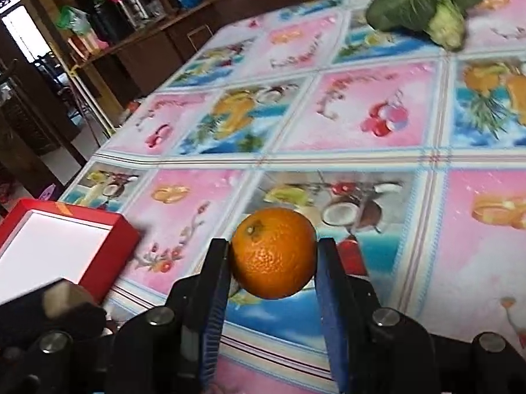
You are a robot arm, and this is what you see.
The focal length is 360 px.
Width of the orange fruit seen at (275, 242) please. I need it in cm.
2.7 centimetres.

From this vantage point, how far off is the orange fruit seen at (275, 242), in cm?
11.0 centimetres.

